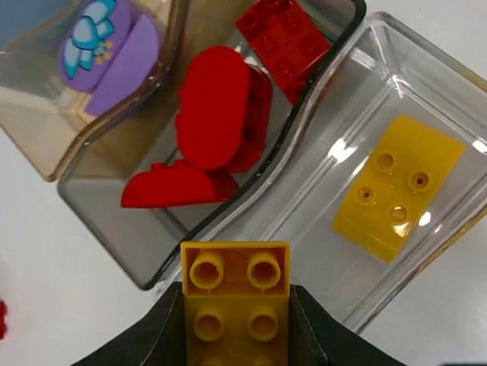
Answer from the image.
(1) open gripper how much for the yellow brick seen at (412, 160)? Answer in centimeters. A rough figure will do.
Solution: 3 cm
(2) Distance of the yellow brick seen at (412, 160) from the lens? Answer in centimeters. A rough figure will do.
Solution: The depth is 18 cm.
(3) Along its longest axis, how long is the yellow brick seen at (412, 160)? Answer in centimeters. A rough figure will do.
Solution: 6 cm.
